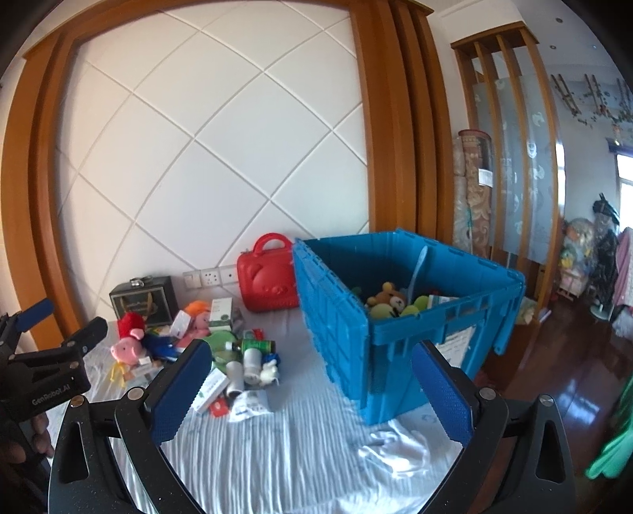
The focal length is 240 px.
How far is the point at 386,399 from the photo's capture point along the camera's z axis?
0.392 metres

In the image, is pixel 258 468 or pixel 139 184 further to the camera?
pixel 139 184

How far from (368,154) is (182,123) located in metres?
0.788

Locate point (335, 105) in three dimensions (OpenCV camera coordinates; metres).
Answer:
(0.110, -0.722, 0.910)

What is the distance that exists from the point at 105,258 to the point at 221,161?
2.180 feet

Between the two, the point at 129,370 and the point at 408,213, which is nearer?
the point at 129,370

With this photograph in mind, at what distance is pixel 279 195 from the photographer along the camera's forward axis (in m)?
0.965

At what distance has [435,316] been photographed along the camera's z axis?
323mm

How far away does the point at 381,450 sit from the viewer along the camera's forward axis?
1.169ft

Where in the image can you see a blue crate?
(399,316)

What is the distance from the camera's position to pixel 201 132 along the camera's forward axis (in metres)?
0.791

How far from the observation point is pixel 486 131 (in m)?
1.090

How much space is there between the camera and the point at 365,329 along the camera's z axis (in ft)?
0.995

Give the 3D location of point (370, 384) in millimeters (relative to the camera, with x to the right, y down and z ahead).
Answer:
(97, 189, 360)

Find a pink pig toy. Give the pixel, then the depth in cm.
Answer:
(128, 346), 57.1 cm

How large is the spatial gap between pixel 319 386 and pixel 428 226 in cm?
88.5

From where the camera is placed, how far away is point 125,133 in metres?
0.675

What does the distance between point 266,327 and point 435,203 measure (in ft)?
3.082
